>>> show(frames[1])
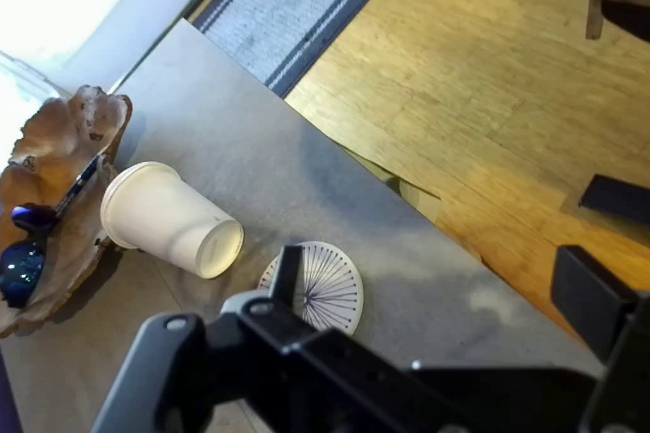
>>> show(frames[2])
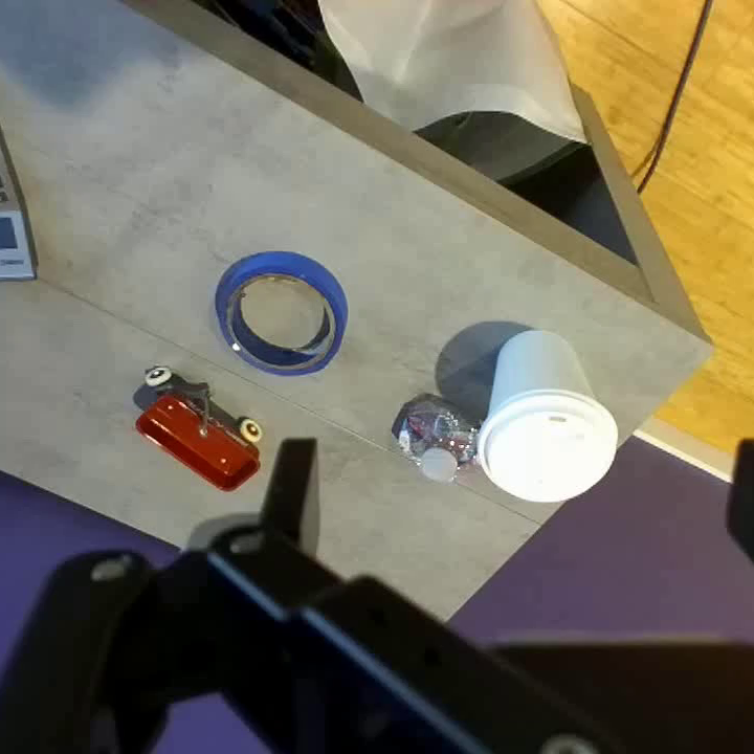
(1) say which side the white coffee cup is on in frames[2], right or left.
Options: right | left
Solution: right
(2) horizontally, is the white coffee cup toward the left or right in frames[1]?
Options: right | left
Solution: left
